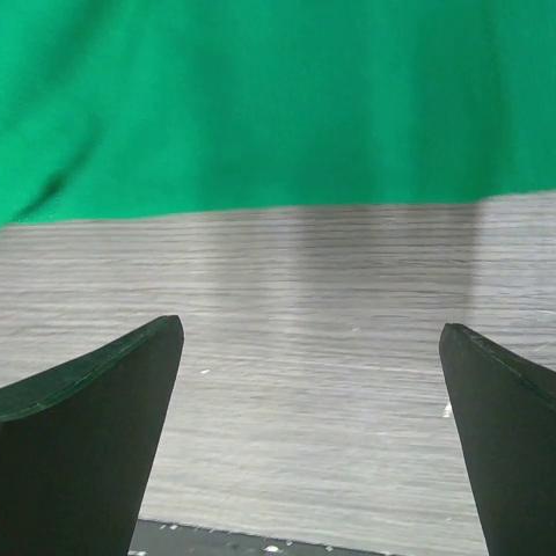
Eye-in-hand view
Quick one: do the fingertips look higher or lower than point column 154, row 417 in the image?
Higher.
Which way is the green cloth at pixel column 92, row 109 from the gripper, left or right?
Left.
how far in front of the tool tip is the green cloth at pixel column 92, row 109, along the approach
Around 7.5 centimetres.
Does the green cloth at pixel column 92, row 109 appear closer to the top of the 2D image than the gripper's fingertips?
Yes.
